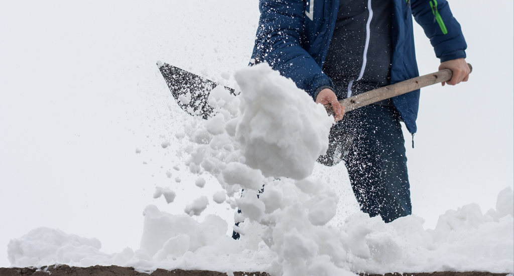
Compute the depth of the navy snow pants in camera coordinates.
Approx. 1.51 meters.

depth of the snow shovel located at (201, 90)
Approx. 1.60 meters.

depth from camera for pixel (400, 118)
Approx. 1.62 meters.

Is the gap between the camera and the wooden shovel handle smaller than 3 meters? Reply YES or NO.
YES.

